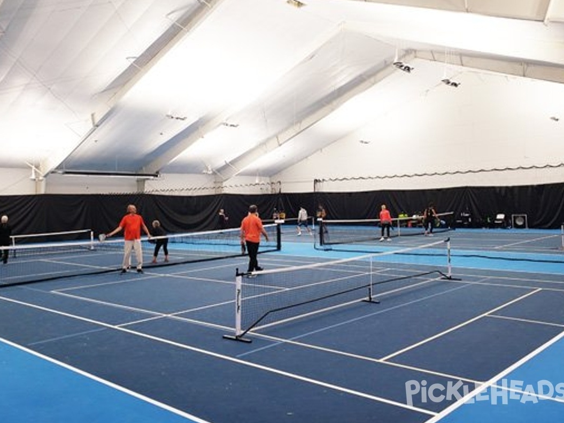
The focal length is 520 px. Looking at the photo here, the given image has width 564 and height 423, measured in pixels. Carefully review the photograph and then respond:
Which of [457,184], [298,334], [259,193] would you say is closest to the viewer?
[298,334]

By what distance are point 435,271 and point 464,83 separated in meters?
23.3

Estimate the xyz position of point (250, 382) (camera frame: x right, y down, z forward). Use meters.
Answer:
(-0.35, 1.91, 5.77)

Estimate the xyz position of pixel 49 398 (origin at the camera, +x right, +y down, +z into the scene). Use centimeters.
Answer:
(-238, 192, 527)

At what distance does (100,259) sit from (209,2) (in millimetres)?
10016

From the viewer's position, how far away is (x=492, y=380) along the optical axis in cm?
564

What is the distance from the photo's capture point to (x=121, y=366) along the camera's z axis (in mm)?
6360

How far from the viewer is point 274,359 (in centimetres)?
664

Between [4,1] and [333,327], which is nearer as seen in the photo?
[333,327]

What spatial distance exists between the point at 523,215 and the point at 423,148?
772 cm

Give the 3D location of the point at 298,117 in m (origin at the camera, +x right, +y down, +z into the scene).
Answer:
(1.01, -5.77, 31.67)

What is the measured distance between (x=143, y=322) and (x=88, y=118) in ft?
54.4

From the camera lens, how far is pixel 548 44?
48.4 feet

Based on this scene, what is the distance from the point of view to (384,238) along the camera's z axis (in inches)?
960

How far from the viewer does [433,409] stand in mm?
4913

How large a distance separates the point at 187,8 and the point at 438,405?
643 inches

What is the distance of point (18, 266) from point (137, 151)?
13243 mm

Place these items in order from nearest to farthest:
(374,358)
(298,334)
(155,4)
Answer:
1. (374,358)
2. (298,334)
3. (155,4)

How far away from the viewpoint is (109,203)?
97.0 feet

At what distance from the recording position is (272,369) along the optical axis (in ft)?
20.4

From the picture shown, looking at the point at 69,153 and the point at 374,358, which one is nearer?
the point at 374,358

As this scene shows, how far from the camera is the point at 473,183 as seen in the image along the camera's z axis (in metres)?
32.7

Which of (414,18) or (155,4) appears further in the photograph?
(155,4)
